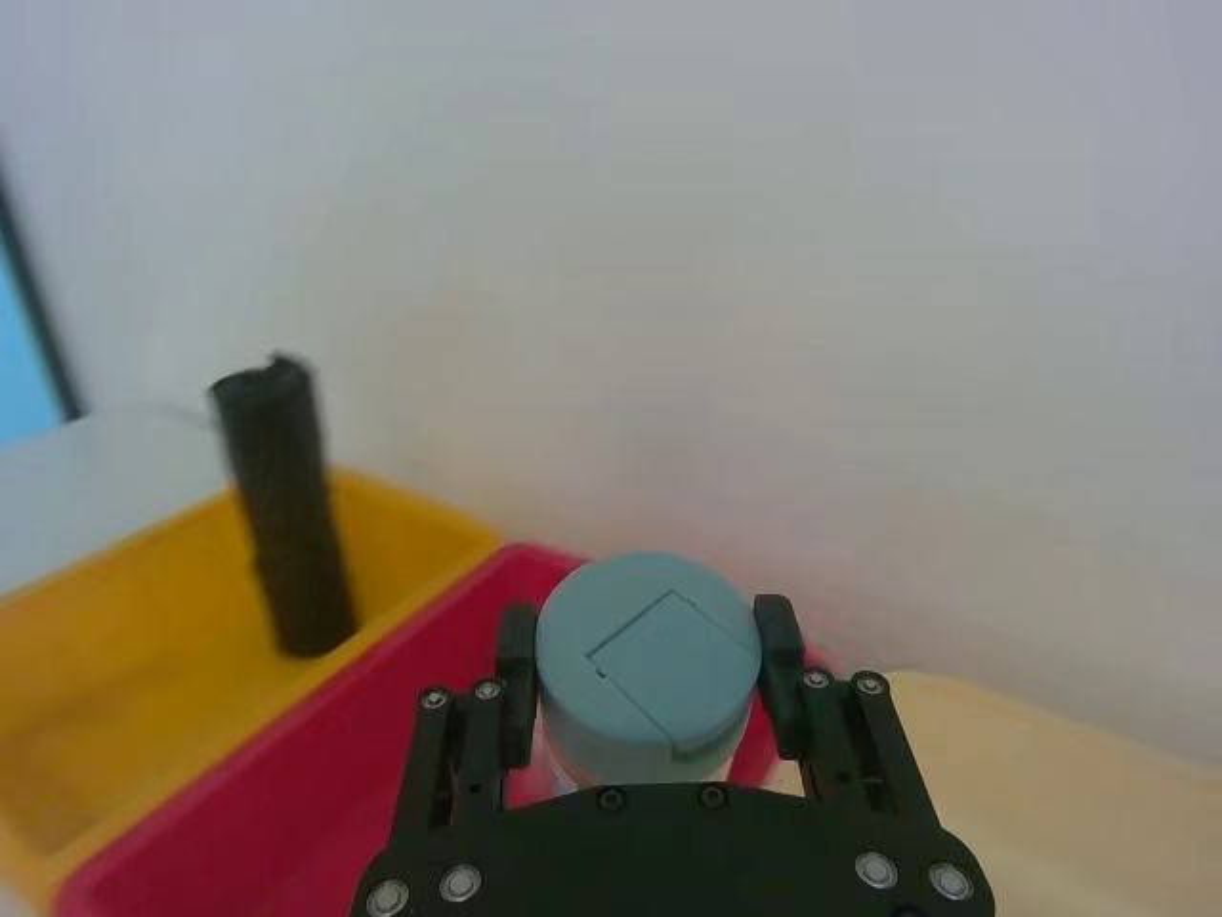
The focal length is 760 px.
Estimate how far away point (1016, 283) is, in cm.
29.8
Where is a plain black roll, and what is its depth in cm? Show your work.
Location: (264, 405)
Opposite edges: (247, 518), (326, 498)
Apparent size = sqrt((326 - 247)^2 + (518 - 498)^2) = 81 px
True size ≈ 3.8 cm
Distance from the camera = focal length * true size / apparent size = 760 * 3.8 / 81 = 35.7 cm
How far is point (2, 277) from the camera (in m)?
0.680
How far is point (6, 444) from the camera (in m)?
0.616
